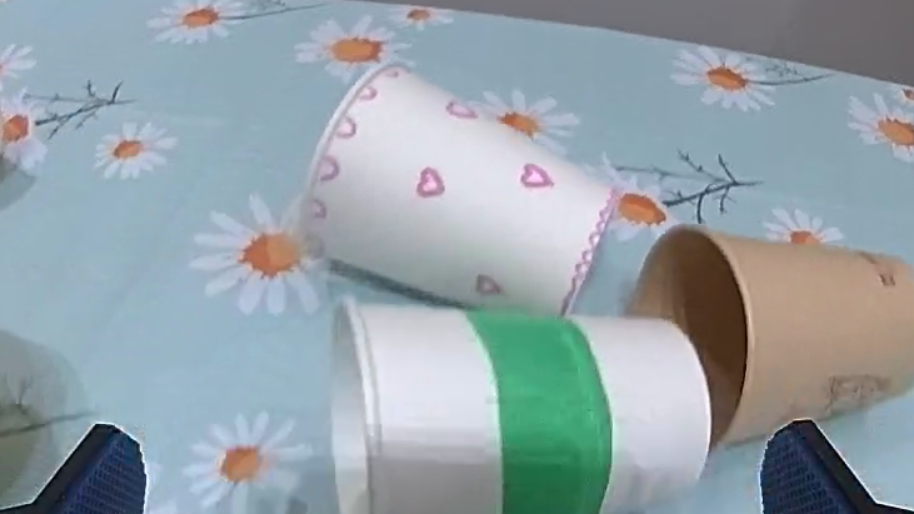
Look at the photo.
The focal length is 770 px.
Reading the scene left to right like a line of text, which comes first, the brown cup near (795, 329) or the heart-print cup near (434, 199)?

the heart-print cup

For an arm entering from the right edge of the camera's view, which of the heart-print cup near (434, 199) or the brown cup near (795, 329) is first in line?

the brown cup

